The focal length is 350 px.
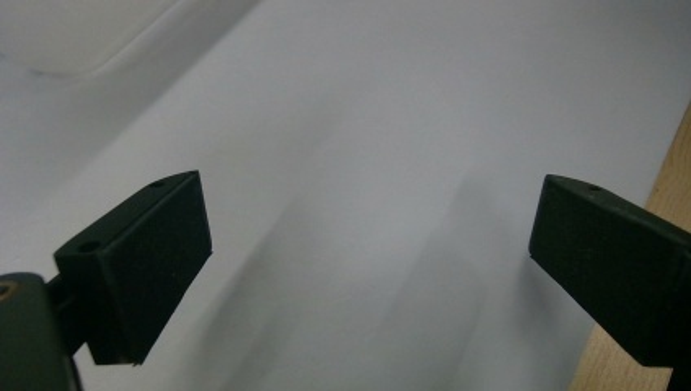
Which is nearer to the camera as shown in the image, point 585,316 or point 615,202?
point 615,202

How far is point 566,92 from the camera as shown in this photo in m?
0.145

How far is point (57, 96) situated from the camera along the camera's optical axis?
0.154m

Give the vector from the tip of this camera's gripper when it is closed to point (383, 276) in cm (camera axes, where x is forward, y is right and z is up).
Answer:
(0.2, 0.2, -2.0)

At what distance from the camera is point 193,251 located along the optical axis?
0.279 ft

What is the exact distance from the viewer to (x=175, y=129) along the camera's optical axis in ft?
0.471

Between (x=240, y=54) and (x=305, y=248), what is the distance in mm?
99

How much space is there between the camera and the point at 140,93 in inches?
6.01

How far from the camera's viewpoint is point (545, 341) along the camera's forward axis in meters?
0.104

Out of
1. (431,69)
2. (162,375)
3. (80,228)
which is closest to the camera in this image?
(162,375)

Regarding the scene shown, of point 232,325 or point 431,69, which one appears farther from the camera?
point 431,69

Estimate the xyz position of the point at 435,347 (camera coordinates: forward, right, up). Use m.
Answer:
(0.104, 0.027, -0.045)

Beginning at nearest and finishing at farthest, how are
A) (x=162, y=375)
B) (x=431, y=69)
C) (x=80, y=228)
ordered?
(x=162, y=375)
(x=80, y=228)
(x=431, y=69)

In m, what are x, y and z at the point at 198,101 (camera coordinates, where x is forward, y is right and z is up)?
(0.150, -0.062, 0.040)

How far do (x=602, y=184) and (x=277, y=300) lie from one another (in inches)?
4.77

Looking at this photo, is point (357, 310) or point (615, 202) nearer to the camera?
point (615, 202)

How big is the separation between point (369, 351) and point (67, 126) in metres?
0.150

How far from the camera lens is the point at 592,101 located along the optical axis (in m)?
0.143

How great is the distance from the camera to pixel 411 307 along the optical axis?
11.0cm

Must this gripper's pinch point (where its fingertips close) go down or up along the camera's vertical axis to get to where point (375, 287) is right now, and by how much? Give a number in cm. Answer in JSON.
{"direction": "down", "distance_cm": 2.3}

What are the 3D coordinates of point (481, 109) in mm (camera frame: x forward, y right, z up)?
(143, 56, 34)

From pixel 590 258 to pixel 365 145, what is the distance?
0.083 meters

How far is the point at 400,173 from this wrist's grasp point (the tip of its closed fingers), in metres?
0.026

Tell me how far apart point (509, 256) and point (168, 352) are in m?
0.112

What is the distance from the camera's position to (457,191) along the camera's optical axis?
0.416 ft

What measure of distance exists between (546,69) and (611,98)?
0.028 m

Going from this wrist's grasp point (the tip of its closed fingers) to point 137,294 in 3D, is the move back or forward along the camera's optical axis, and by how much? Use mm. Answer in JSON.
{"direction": "back", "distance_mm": 46}
